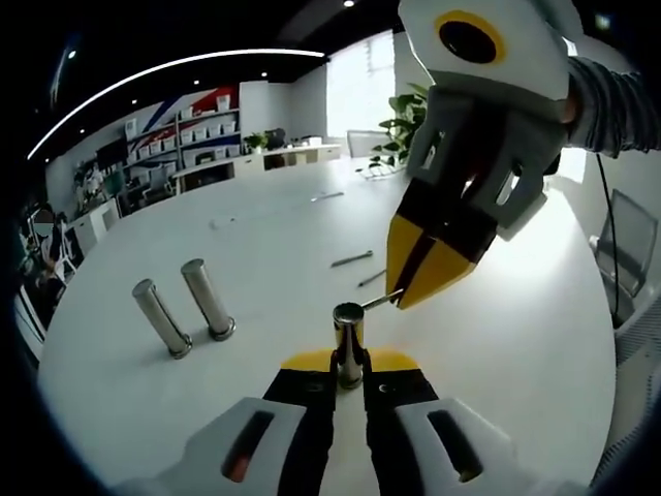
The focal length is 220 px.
Operator: Give a pixel on an upright metal pin, and its distance along the optical axis in meters. If it isn't there, say 'not visible'.
Robot: <350, 342>, 0.097 m
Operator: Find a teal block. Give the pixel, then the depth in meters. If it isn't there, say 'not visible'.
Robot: not visible
